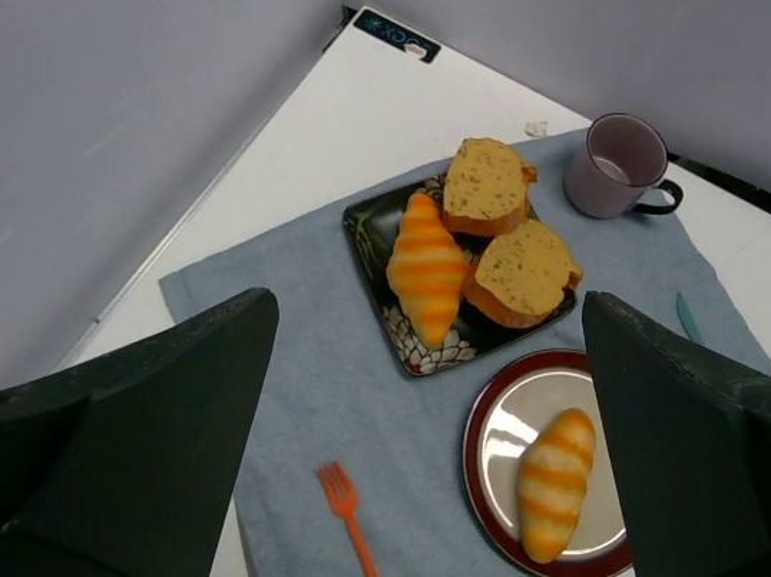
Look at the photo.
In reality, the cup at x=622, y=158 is 10.1 cm wide.
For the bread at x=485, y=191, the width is 8.3 cm.
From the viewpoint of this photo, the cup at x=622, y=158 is 61.5 cm away.
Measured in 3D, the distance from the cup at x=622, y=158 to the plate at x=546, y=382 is 25.7 cm.
